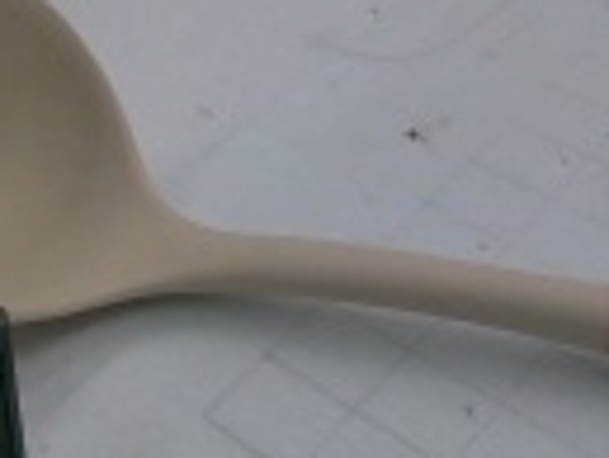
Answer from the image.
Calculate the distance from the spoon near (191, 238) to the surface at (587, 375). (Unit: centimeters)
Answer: 9.3 cm
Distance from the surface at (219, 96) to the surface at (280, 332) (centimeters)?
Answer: 8.6 cm
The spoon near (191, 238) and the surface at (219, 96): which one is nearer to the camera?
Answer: The spoon near (191, 238)
